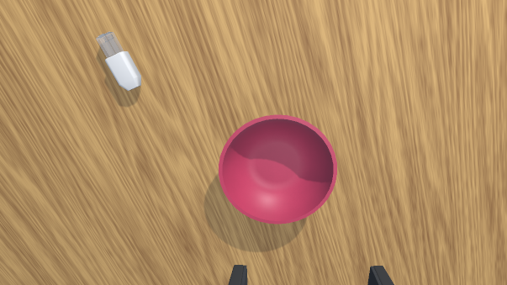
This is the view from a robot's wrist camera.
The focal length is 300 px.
How far is the bowl at [277, 169] from where the fingertips are?
Answer:
Something like 127mm.
How far is the plug at [119, 61] from where the fingertips are?
Answer:
Something like 199mm.
How far is the spot at pixel [416, 121] from where the fingertips are?
Answer:
Something like 171mm.
